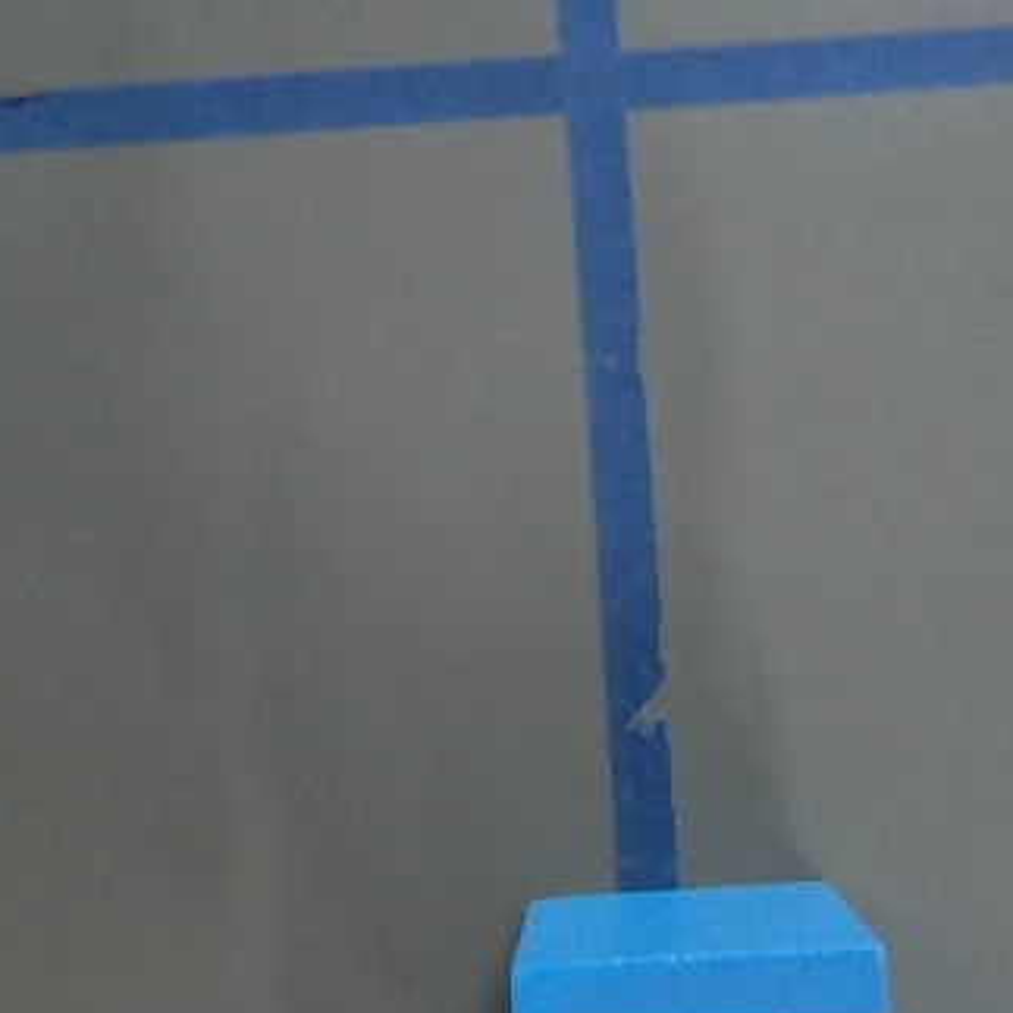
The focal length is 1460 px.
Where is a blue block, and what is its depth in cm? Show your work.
Location: (710, 970)
Edges: (512, 1000), (868, 929)
Apparent span = sqrt((868 - 512)^2 + (1000 - 929)^2) = 363 px
True span ≈ 5.0 cm
Distance = focal length * true span / apparent span = 1460 * 5.0 / 363 = 20.1 cm
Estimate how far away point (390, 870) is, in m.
0.23
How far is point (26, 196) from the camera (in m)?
0.23
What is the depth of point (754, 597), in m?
0.23
